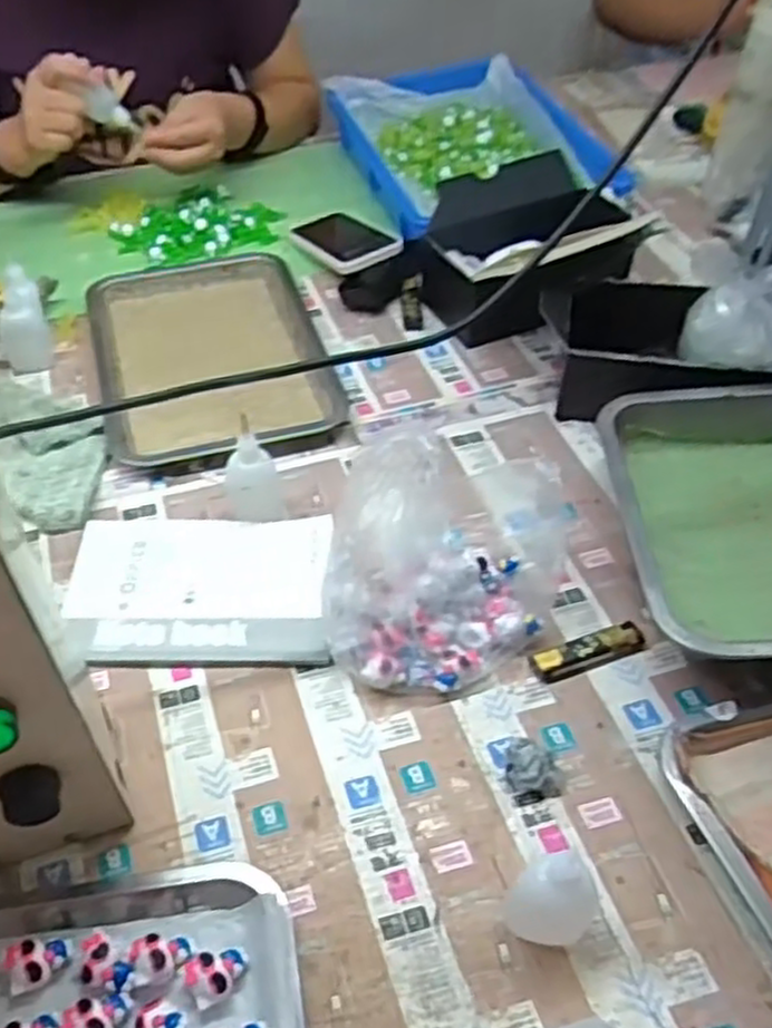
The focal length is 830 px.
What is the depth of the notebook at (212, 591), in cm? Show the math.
Endpoints: (63, 598), (322, 594)
Physical span ~ 19.6 cm
Span in the image = sqrt((322 - 63)**2 + (598 - 594)**2) = 259 px
Distance = focal length * physical span / span in the image = 830 * 19.6 / 259 = 62.8 cm
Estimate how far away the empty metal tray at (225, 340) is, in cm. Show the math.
Endpoints: (96, 381), (323, 345)
Physical span ~ 22.4 cm
Span in the image = sqrt((323 - 96)**2 + (381 - 345)**2) = 230 px
Distance = focal length * physical span / span in the image = 830 * 22.4 / 230 = 80.8 cm
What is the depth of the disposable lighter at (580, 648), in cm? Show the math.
Endpoints: (532, 671), (643, 632)
Physical span ~ 8.1 cm
Span in the image = sqrt((643 - 532)**2 + (671 - 632)**2) = 118 px
Distance = focal length * physical span / span in the image = 830 * 8.1 / 118 = 57.0 cm
